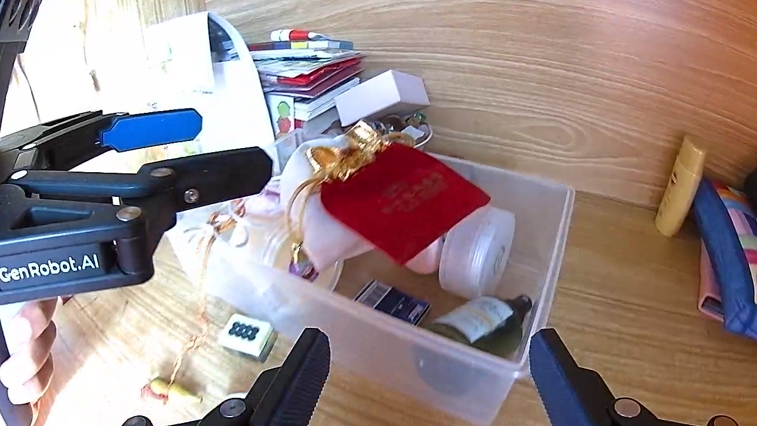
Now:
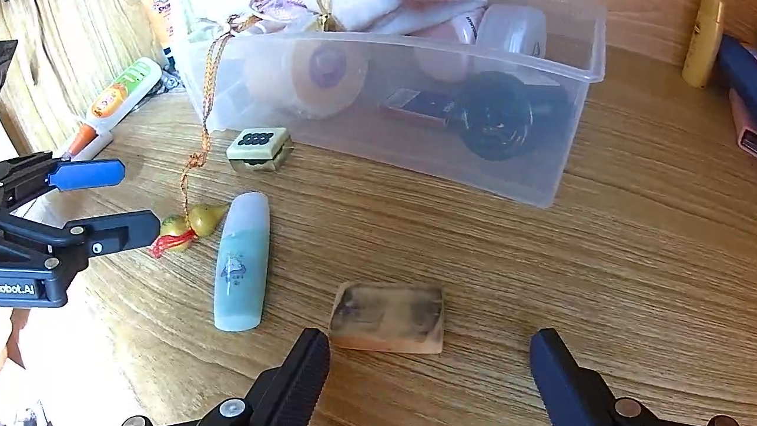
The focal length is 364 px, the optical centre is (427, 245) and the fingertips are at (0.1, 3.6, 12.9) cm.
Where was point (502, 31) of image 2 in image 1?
[469, 236]
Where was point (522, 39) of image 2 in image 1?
[488, 246]
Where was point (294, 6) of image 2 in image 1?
[275, 196]
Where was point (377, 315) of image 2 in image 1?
out of view
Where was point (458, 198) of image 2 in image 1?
[414, 414]
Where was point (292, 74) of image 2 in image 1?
[273, 276]
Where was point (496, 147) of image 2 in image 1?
[446, 388]
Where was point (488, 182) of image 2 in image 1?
[440, 403]
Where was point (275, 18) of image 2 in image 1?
[256, 211]
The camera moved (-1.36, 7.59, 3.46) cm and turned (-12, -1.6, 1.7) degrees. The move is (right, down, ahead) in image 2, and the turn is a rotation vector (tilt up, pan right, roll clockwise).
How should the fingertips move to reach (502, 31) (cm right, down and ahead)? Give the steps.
Same point in image 1: (469, 236)
Lens distortion: too large to triangulate
Depth by eye ≈ 18.0 cm
Right of the camera ≈ 4.3 cm
Down from the camera ≈ -12.3 cm
From the fingertips = (right, down, depth) - fingertips = (4.3, -12.3, 18.0) - (0.1, 3.6, 12.9) = (4.2, -15.9, 5.1) cm
Between the fingers? no
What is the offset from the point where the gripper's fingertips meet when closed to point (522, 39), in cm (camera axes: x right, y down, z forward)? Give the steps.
Same point in image 1: (488, 246)
Lens distortion: too large to triangulate
Depth by eye ≈ 17.9 cm
Right of the camera ≈ 5.4 cm
Down from the camera ≈ -11.8 cm
From the fingertips = (right, down, depth) - fingertips = (5.4, -11.8, 17.9) - (0.1, 3.6, 12.9) = (5.3, -15.4, 5.0) cm
Between the fingers? no
